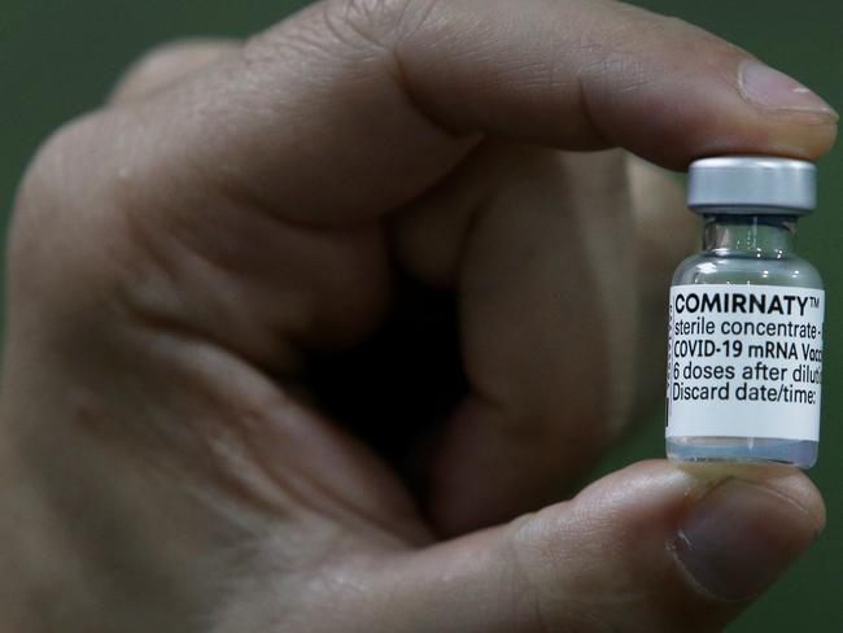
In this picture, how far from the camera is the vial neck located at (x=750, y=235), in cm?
20.8 centimeters.
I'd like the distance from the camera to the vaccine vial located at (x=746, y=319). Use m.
0.197 meters.
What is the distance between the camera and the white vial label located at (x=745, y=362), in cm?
19.7 centimeters.
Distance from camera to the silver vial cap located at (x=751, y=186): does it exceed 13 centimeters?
Yes.
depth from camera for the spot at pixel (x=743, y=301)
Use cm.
19.7 centimeters.
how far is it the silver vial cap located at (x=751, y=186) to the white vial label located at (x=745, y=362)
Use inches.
0.8 inches.
